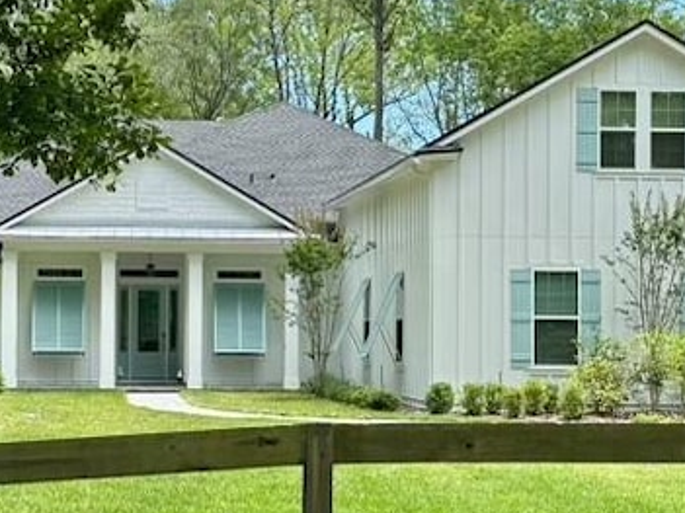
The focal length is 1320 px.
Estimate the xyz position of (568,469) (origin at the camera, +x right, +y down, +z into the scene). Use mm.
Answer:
(2360, 2219, 13866)

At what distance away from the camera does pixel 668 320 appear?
19755mm

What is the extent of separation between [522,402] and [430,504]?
26.6ft

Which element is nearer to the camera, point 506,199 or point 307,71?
point 506,199

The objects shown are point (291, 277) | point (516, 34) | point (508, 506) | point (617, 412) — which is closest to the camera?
point (508, 506)

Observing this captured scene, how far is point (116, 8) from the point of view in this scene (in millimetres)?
5222

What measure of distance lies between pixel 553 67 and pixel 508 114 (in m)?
18.6

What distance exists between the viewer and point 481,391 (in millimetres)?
18990

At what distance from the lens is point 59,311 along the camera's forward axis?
83.7 feet

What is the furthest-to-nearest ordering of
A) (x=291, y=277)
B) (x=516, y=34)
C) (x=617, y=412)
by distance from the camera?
(x=516, y=34)
(x=291, y=277)
(x=617, y=412)

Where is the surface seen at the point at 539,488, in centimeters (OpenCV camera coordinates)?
(179, 212, 1210)

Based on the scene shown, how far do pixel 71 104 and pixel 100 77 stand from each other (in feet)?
0.84

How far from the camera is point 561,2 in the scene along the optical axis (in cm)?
3937

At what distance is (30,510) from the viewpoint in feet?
33.8

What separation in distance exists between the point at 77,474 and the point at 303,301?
67.4ft

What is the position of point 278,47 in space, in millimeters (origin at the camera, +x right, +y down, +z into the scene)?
(-2143, -6942, 43907)

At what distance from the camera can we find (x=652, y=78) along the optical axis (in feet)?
66.7

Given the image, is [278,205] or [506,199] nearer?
[506,199]

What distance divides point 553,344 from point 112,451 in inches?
662

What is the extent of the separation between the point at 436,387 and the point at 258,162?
11872 mm

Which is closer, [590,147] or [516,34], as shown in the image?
[590,147]

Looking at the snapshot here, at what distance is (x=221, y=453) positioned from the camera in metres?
3.84

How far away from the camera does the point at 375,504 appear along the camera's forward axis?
1074 cm
